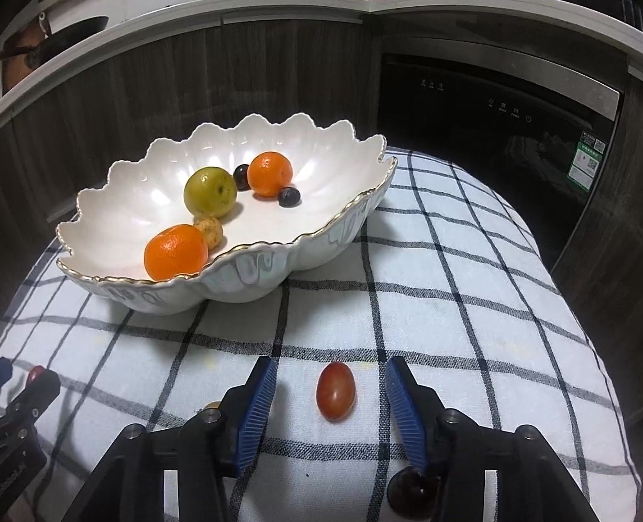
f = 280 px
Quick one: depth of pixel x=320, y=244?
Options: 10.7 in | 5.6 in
5.6 in
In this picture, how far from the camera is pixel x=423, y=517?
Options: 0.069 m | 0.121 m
0.069 m
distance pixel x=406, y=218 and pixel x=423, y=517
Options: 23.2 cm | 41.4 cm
23.2 cm
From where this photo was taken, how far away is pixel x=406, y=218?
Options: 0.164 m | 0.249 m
0.249 m
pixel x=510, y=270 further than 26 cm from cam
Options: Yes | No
No
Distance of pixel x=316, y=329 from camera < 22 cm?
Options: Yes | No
Yes
